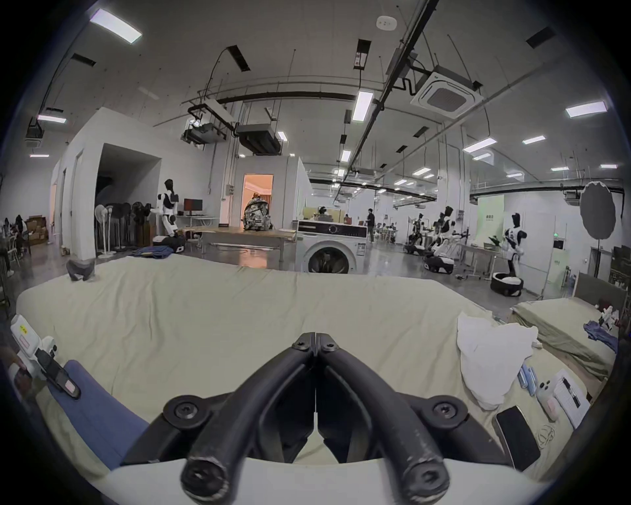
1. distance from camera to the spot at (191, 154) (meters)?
4.57 meters.
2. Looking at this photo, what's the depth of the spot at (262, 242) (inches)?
58 inches.
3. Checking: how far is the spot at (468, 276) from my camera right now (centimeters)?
349 centimeters.
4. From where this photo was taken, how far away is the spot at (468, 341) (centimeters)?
37 centimeters.
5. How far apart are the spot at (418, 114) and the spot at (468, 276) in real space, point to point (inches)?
226 inches.
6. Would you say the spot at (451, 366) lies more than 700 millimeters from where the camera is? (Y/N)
N.
